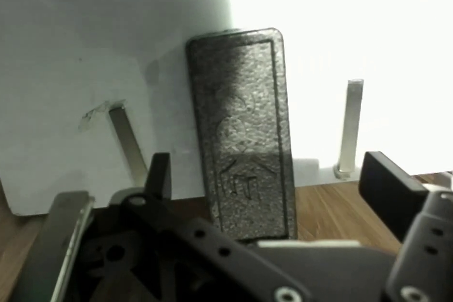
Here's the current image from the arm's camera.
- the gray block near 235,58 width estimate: 2 inches
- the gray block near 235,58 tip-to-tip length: 5 inches
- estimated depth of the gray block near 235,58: 8 inches
